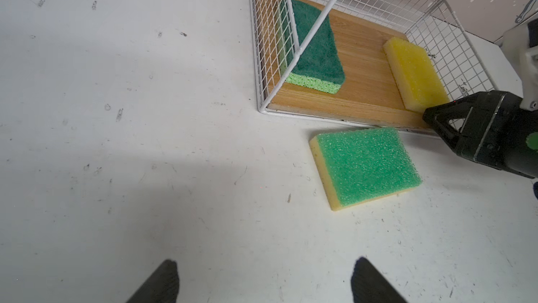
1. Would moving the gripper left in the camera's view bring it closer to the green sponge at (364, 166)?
No.
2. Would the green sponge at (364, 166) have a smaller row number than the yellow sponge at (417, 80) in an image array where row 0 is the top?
No.
